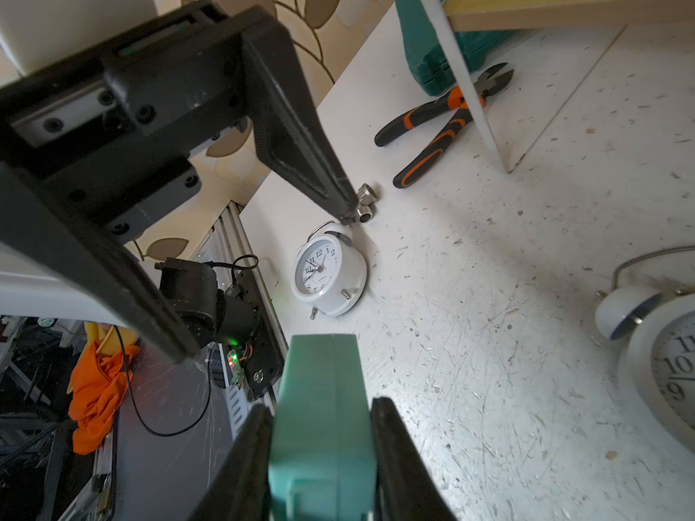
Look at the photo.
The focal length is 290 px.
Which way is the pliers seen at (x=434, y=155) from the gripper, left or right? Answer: right
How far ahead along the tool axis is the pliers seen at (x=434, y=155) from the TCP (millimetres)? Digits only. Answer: 262
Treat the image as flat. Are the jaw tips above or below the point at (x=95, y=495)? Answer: above
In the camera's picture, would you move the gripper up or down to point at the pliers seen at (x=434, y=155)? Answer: up
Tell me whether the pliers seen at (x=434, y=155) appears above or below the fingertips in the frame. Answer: above
